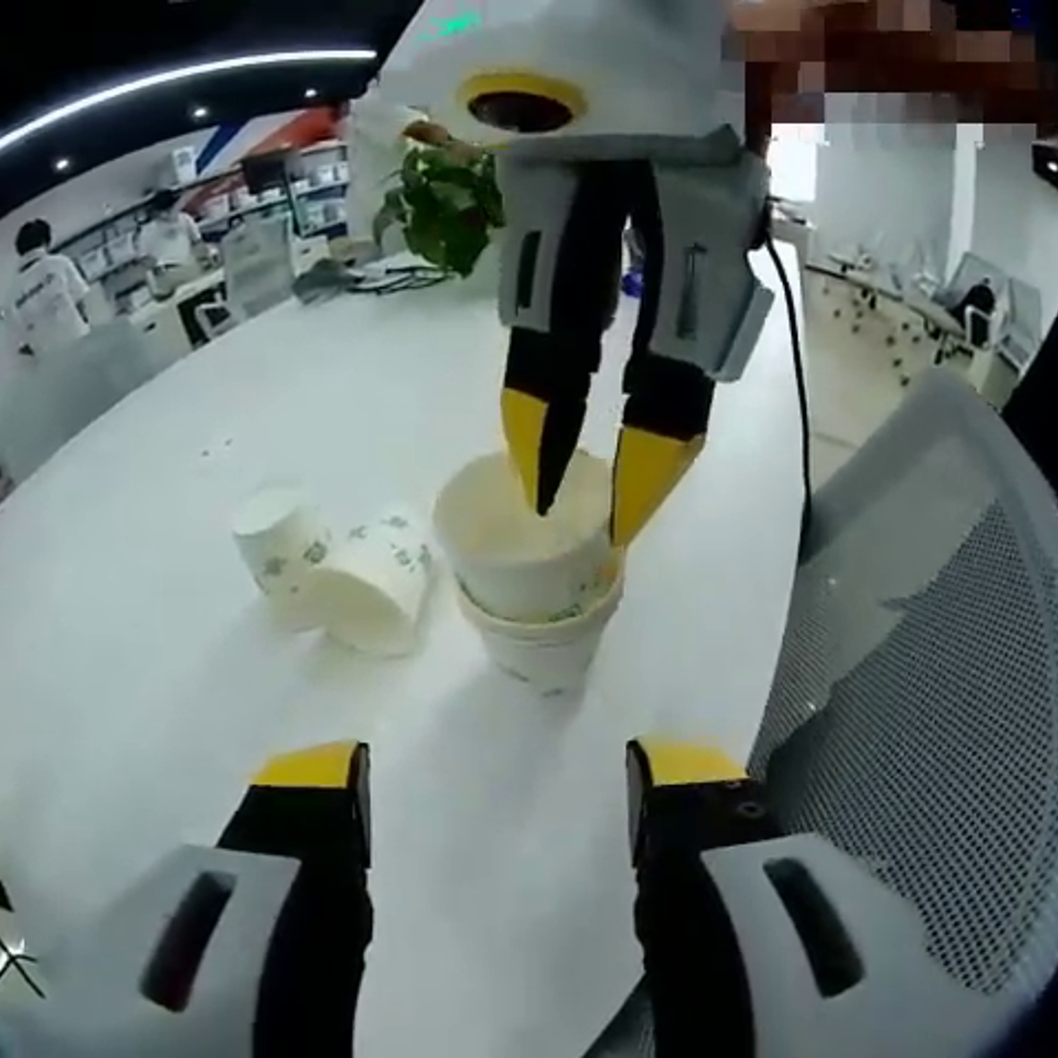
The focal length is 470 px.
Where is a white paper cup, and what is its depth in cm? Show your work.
Location: (523, 567)
Endpoints: (442, 542), (607, 534)
Size in pixels = √((607 − 442)² + (542 − 534)²) = 165 px
Actual size ≈ 6.2 cm
Depth = focal length × actual size ÷ size in pixels = 470 × 6.2 ÷ 165 = 17.7 cm
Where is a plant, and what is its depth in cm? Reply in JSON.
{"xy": [446, 199], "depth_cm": 61.9}
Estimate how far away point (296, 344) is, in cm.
74.9
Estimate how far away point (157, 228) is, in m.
2.310
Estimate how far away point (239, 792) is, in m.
0.214
